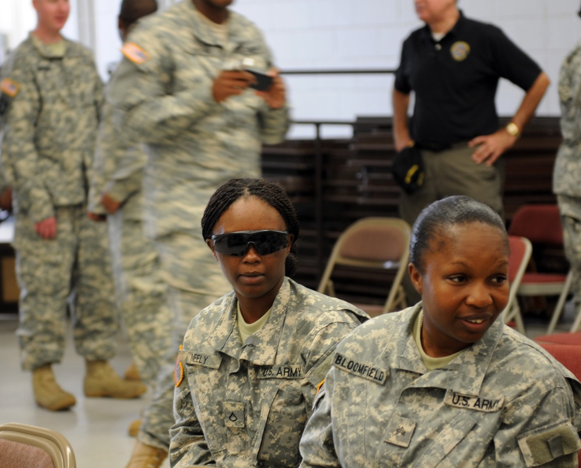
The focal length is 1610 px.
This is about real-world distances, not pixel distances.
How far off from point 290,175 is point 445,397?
768 centimetres

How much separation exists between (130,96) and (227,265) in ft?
5.13

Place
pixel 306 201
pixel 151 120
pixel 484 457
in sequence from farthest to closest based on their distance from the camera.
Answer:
pixel 306 201 → pixel 151 120 → pixel 484 457

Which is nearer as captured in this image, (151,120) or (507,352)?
(507,352)

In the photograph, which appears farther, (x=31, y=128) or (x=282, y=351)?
(x=31, y=128)

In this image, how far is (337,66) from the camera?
13.6m

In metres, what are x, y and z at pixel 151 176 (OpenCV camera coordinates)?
(-0.43, -0.18, 4.99)

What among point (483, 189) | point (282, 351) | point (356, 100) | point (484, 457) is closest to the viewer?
point (484, 457)

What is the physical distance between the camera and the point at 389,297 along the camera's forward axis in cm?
760

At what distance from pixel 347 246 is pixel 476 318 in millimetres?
5590

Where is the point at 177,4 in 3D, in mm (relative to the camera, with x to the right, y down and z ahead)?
(-343, -697, 4863)

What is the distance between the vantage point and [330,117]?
13769 mm

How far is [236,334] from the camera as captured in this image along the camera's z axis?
11.1 feet

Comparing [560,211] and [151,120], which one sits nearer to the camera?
[151,120]

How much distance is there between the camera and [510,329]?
108 inches

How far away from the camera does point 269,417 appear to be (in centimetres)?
320

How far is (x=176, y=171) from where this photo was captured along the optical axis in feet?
15.9

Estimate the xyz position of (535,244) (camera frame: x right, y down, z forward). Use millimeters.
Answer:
(1431, 60, 9390)

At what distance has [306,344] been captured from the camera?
3252 millimetres

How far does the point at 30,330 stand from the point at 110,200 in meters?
1.18

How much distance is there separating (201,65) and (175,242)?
21.2 inches

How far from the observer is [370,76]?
13250 millimetres

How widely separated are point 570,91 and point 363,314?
3845mm
